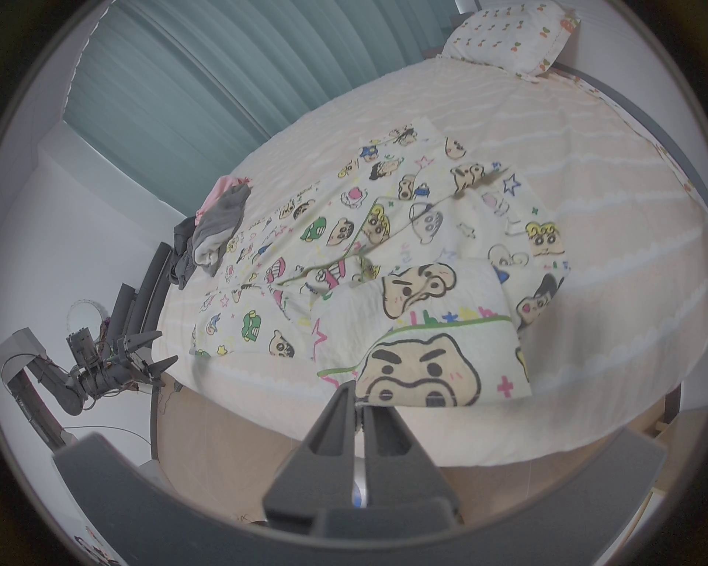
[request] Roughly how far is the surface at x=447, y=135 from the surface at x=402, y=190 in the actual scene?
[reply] My estimate is 16.2 cm.
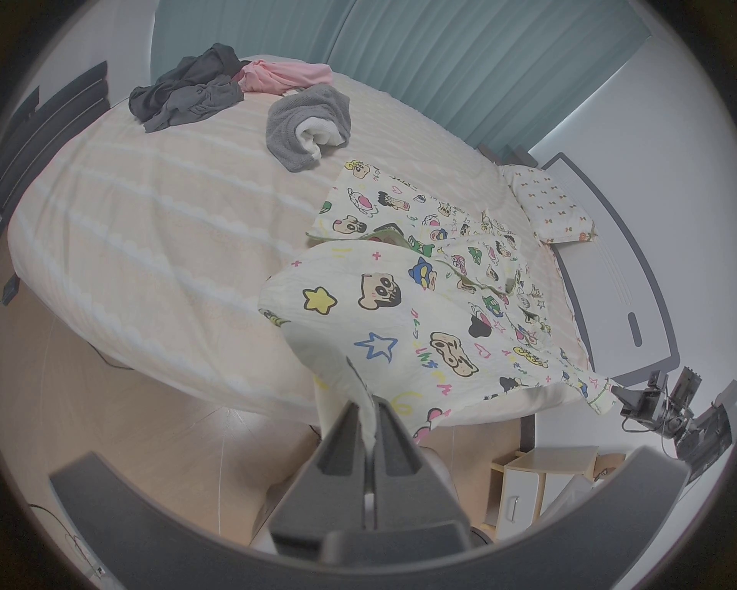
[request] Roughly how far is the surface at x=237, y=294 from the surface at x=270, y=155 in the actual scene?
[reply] My estimate is 24.8 cm.
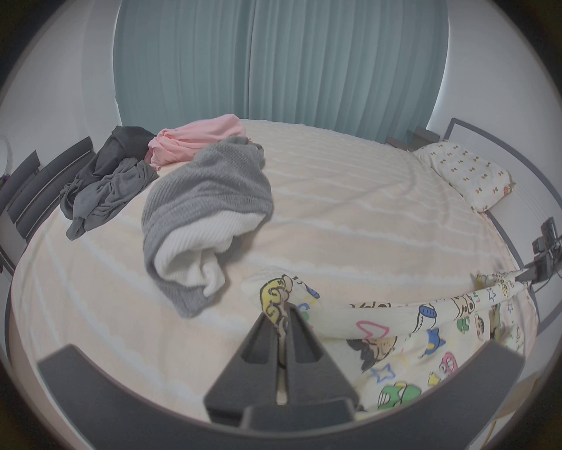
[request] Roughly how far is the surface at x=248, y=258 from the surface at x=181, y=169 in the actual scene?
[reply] My estimate is 12.1 cm.
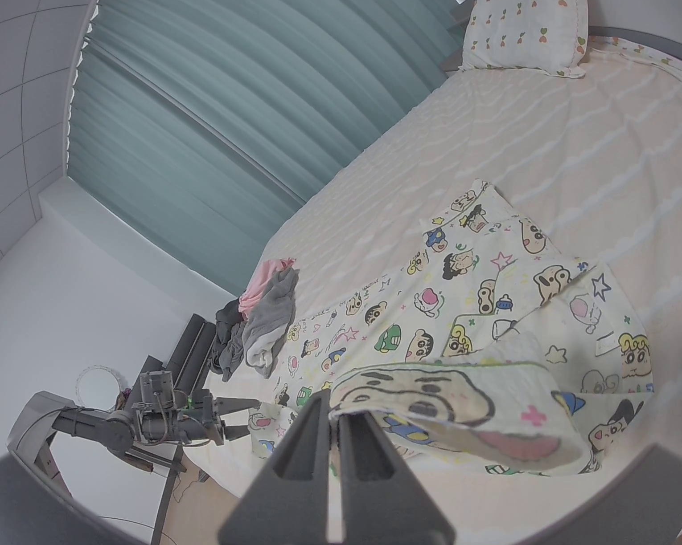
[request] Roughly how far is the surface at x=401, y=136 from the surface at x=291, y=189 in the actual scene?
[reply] My estimate is 103.8 cm.
